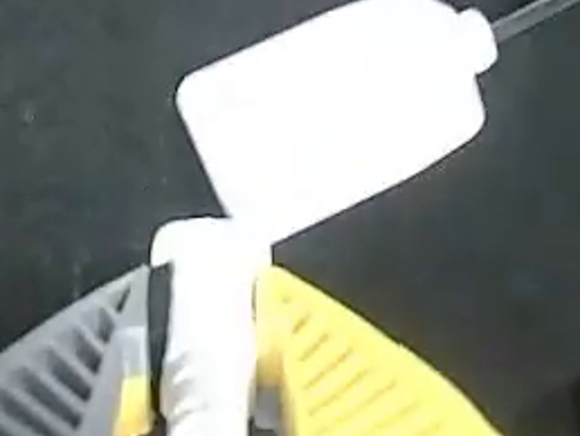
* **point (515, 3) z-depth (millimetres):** 206
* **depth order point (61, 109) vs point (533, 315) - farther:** point (533, 315)
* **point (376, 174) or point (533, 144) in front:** point (376, 174)
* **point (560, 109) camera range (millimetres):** 219
